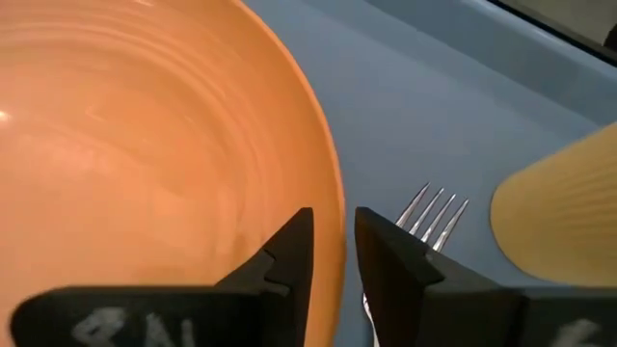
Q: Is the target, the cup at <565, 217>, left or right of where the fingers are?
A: right
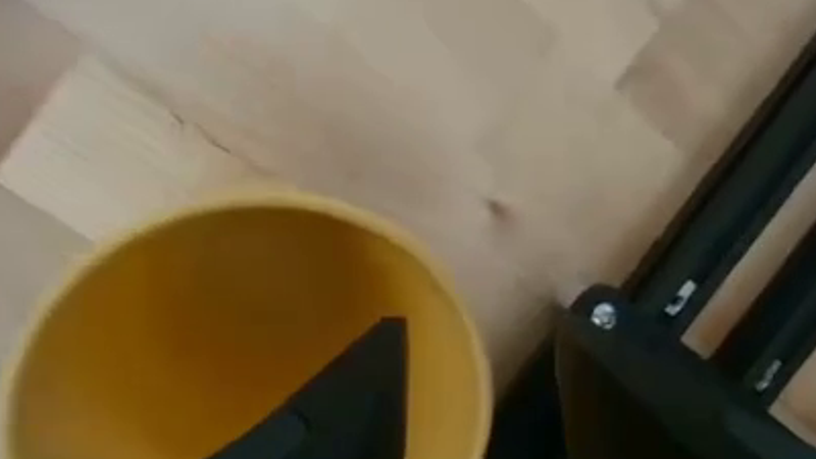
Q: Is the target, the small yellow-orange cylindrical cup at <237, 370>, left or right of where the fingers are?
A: left
